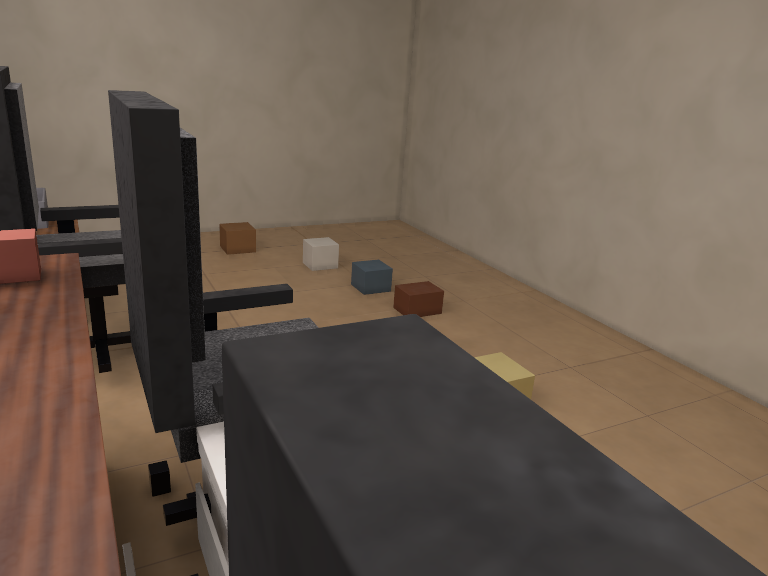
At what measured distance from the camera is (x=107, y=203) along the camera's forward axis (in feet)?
14.736

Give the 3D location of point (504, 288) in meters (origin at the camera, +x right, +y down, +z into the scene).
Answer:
(0.834, 0.003, 4.103)

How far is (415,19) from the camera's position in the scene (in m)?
5.114

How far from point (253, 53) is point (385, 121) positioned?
50.95 inches

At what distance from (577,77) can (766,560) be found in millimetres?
2746

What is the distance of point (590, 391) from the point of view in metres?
2.826

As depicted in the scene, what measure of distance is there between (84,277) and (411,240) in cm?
309.3

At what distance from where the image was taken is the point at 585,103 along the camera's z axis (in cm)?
356.4

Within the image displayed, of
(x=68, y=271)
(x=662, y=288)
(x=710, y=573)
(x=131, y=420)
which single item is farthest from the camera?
(x=662, y=288)

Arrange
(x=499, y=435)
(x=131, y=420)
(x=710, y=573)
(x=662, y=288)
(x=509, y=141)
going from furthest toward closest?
(x=509, y=141) → (x=662, y=288) → (x=131, y=420) → (x=499, y=435) → (x=710, y=573)

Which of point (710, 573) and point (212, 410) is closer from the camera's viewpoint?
point (710, 573)

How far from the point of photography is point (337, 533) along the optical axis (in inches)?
5.61

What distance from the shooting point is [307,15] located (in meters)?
4.698

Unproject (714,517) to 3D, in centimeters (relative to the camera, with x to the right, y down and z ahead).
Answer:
(114.5, 79.5, 205.3)

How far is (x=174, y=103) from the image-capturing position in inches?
175.96

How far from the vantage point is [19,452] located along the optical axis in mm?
946

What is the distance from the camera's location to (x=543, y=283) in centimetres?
405.4

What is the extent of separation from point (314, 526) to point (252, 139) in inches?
195.32

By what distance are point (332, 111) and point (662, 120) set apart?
279.2cm

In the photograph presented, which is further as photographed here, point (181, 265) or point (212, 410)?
point (212, 410)

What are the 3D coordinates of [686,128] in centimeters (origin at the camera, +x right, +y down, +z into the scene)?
(153.4, -80.9, 300.6)

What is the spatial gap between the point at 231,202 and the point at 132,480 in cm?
323.0

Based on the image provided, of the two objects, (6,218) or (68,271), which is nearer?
(68,271)
